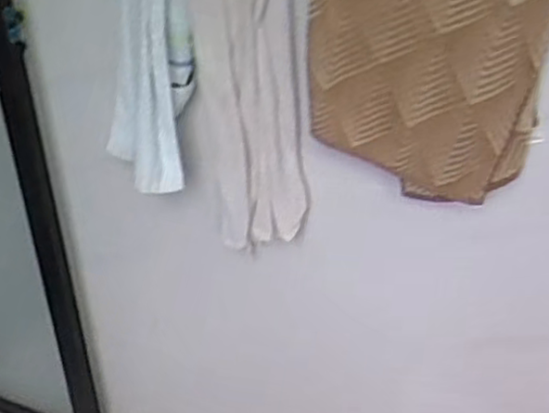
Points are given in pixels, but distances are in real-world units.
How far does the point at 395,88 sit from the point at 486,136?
0.439 ft

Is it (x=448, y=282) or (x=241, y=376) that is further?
(x=241, y=376)

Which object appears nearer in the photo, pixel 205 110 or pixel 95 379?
pixel 205 110

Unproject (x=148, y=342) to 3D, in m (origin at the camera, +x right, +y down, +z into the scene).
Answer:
(-0.239, 0.259, 1.358)

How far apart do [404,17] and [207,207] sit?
0.452 m

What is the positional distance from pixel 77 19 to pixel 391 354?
77.0 cm

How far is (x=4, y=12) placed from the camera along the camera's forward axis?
1023 mm

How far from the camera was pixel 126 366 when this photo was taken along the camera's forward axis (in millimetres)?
1405

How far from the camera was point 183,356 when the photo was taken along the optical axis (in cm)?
136.3

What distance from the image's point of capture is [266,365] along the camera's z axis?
134.3 cm

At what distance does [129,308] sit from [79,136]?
1.152 feet

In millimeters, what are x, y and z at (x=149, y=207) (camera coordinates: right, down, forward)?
(-210, 2, 1189)

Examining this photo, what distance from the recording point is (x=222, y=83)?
99.7 centimetres

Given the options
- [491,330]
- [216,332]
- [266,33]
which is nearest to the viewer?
[266,33]

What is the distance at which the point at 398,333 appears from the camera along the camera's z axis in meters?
1.242

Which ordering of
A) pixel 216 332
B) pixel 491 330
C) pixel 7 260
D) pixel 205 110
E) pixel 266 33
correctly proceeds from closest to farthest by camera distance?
pixel 266 33 < pixel 205 110 < pixel 491 330 < pixel 216 332 < pixel 7 260

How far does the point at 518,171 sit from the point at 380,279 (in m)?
0.305

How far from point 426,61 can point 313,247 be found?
1.219ft

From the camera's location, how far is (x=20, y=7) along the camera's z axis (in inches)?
41.94

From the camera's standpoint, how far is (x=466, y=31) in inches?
34.13

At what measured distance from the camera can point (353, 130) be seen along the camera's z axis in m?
0.986

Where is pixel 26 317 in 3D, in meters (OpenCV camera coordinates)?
(-0.514, 0.231, 1.464)

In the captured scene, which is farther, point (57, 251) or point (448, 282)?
point (57, 251)
